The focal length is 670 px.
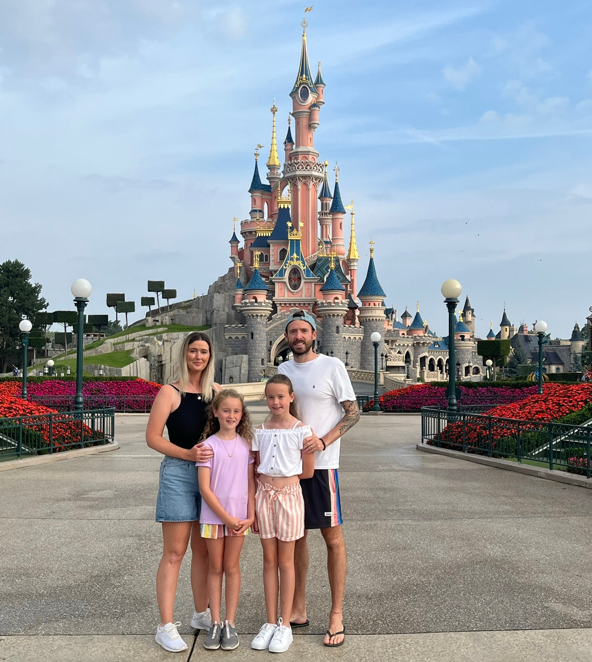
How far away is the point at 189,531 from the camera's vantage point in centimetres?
416

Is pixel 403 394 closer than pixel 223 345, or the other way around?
pixel 403 394

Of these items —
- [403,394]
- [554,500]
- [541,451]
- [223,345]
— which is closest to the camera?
[554,500]

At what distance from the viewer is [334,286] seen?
5944 centimetres

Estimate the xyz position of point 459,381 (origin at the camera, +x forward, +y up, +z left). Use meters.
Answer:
(34.03, -2.56, -8.23)

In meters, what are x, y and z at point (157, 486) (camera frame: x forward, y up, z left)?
(9.26, -2.13, 1.91)

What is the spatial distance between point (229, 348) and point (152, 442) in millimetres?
57829

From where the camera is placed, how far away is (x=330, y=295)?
5966 cm

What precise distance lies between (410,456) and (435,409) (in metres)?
2.37

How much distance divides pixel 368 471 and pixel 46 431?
6148 mm

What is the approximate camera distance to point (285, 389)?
13.5 feet

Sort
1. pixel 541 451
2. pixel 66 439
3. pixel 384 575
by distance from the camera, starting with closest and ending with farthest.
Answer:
pixel 384 575
pixel 541 451
pixel 66 439

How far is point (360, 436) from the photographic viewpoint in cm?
1714

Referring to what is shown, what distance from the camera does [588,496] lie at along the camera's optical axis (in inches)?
330

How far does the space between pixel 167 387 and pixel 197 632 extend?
1.54 meters

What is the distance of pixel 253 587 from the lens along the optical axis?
511 cm

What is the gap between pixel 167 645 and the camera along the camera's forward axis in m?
3.88

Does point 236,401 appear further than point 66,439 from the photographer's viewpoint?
No

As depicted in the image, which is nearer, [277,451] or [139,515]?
[277,451]

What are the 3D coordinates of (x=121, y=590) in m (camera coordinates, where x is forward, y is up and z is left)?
(4.94, -1.90, 1.28)

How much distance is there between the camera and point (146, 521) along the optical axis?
23.6ft

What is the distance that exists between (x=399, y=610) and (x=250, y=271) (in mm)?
68930

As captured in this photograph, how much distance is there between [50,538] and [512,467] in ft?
23.4
